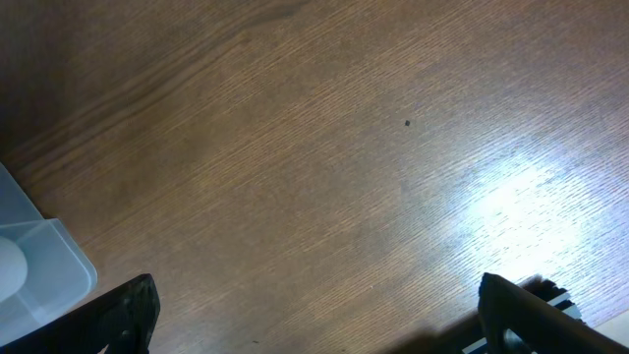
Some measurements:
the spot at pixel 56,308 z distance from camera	29.4 centimeters
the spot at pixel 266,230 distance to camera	28.7 centimeters
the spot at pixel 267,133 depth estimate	27.9 centimeters
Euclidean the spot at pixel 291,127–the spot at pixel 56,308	27.6 centimeters
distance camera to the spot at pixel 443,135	27.7 centimeters
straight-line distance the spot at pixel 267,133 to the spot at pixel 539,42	24.4 centimeters
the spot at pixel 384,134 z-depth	27.8 centimeters
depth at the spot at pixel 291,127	27.8 centimeters
